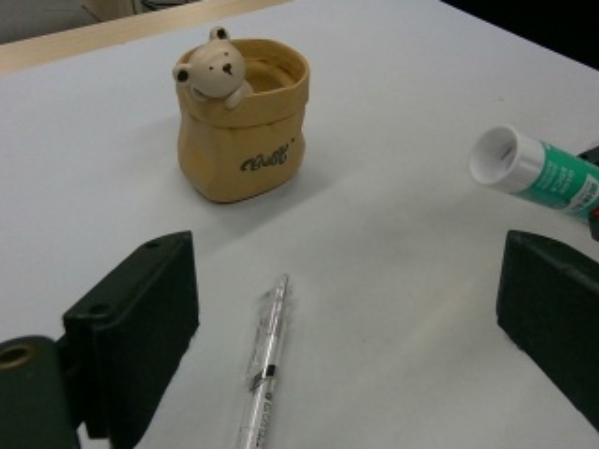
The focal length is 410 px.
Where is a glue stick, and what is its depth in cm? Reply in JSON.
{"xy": [521, 165], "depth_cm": 15.4}
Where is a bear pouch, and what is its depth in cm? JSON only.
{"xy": [240, 141], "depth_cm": 23.3}
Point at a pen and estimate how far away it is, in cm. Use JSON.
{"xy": [262, 369], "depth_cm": 19.1}
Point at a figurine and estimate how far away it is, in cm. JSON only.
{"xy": [212, 70], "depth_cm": 19.5}
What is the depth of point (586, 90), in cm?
42.1
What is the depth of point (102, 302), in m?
0.07
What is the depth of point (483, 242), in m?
0.27
